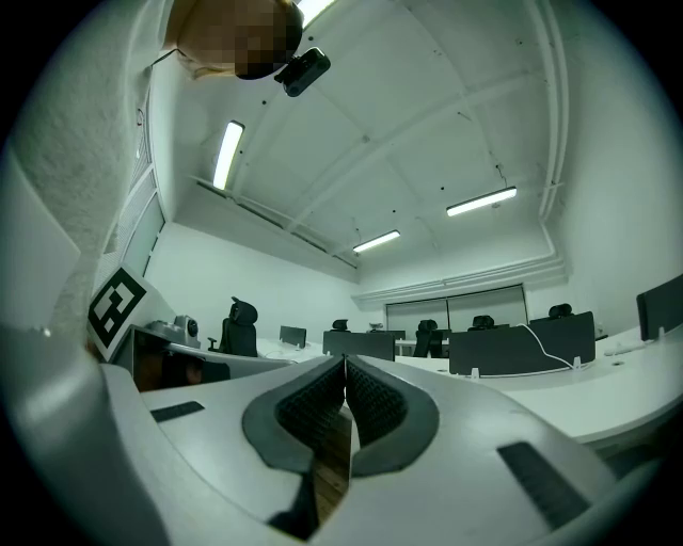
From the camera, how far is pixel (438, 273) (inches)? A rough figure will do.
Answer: Depth: 141in.
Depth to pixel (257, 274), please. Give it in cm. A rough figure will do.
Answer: Approximately 316cm.
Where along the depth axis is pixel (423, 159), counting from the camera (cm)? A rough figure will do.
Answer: Roughly 204cm.
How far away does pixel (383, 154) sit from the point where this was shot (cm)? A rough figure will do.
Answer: Depth: 195cm.
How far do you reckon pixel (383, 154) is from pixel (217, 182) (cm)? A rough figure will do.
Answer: Around 249cm.
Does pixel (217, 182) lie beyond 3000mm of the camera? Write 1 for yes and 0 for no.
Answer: 0
